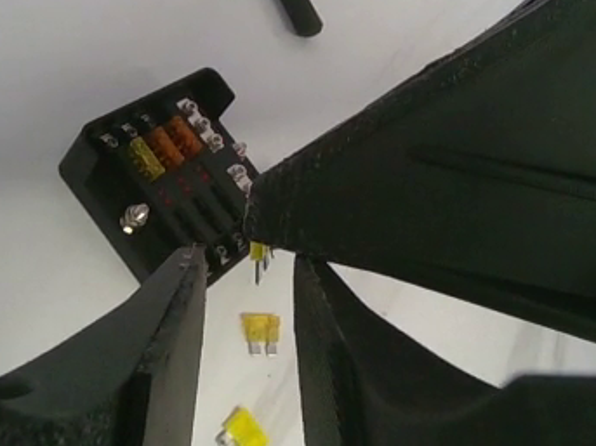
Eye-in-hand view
I want to know how far the spot at pixel [63, 131] is from the spot at pixel [258, 32]. Give it in centimeters. Round it. Reply in plain English.
=> I'd say 15cm.
Say whether the spot at pixel [421, 243] sits closer to the lens than the spot at pixel [63, 131] does. True or false?
=> True
Checking: how far is the spot at pixel [553, 367] from my camera right now in centimeters? Round it. Reply in plain English.
=> Roughly 45cm.
